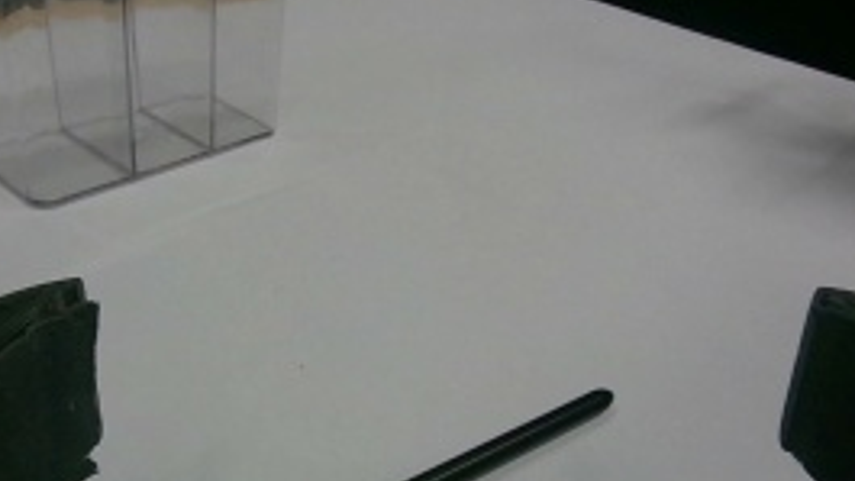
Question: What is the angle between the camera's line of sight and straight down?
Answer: 58 deg

